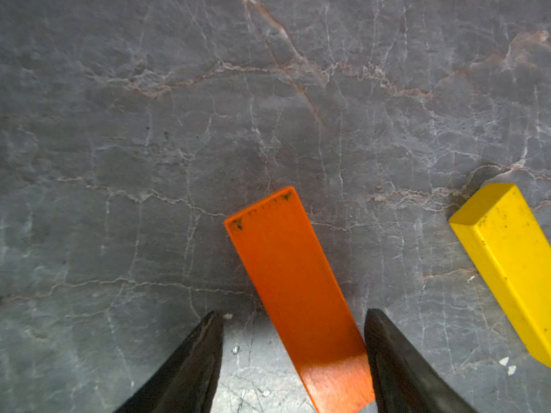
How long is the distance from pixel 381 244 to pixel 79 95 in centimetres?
13.1

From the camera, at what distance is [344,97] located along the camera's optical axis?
0.10 metres

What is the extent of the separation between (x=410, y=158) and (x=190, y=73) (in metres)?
0.10

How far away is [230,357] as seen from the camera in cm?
9.9

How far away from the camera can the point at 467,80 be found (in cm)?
10.2

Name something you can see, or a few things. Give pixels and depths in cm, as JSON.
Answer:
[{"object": "orange block", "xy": [286, 272], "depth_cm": 8.3}]

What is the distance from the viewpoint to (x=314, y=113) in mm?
96

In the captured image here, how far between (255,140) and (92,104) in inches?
2.31

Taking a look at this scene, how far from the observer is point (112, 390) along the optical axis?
0.10 m

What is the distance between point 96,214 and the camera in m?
0.09

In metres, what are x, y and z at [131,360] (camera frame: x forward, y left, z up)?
(0.095, 0.054, -0.055)

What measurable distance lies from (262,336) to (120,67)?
11.2 centimetres

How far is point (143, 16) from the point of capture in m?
0.09

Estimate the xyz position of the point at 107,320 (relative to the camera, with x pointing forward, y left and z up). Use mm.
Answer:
(93, 62, -39)

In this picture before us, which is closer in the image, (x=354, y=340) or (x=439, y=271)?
(x=354, y=340)
